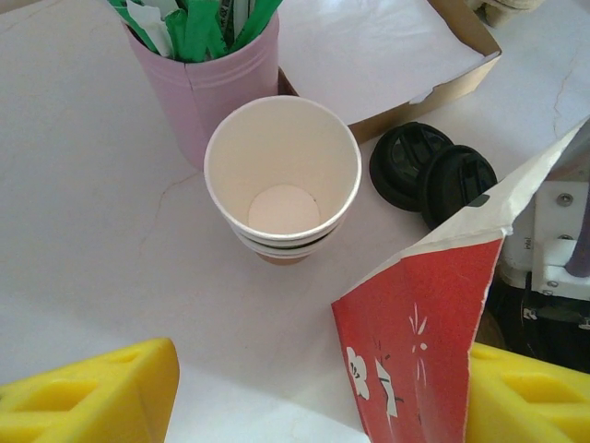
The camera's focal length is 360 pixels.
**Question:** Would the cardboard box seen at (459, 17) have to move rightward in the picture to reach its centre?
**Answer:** no

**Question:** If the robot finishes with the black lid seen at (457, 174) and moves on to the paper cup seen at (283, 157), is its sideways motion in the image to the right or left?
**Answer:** left

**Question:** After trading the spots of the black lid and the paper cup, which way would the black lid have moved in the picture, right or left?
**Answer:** left

